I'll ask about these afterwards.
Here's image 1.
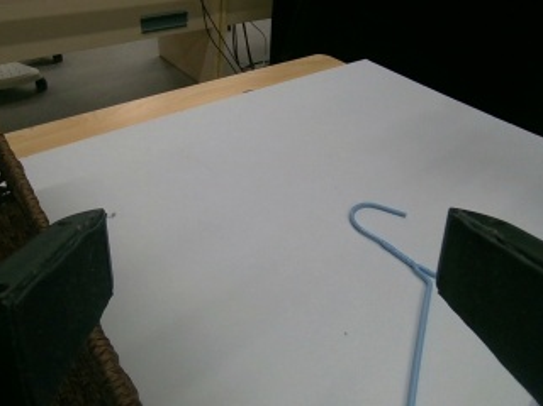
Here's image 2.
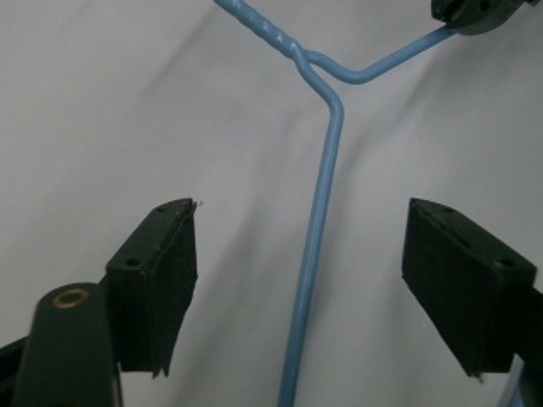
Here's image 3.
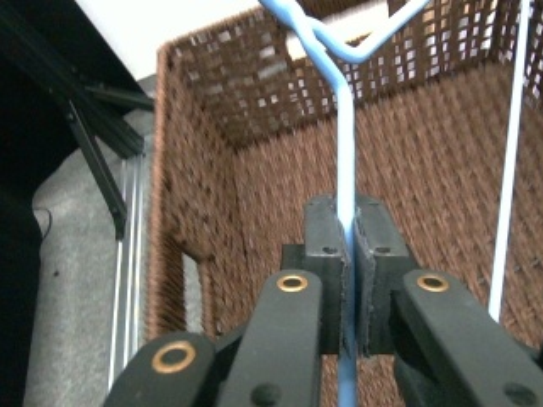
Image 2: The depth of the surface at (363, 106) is 15.1 centimetres.
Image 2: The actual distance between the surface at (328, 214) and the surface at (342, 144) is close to 2.9 centimetres.
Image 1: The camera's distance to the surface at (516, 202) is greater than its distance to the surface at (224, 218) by 7.8 centimetres.
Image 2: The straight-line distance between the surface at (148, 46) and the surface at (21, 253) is 10.1 centimetres.
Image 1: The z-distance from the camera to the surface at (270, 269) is 31.6 centimetres.
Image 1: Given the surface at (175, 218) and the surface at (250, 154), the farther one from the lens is the surface at (250, 154).
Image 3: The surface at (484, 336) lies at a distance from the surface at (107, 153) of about 151.1 centimetres.
